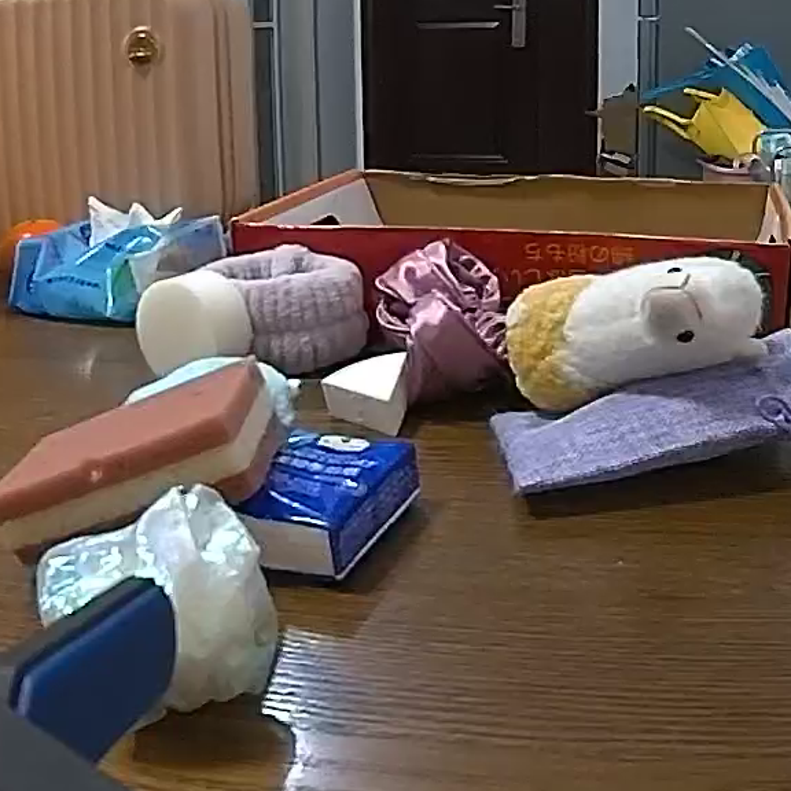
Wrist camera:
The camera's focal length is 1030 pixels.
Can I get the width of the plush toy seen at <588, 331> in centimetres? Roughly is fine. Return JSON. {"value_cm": 5}
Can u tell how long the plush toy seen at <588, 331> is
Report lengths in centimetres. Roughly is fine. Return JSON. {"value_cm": 11}
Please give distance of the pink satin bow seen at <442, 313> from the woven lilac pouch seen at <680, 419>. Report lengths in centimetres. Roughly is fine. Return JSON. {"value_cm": 13}
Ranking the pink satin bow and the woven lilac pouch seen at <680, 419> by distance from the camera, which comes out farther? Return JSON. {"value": "pink satin bow"}
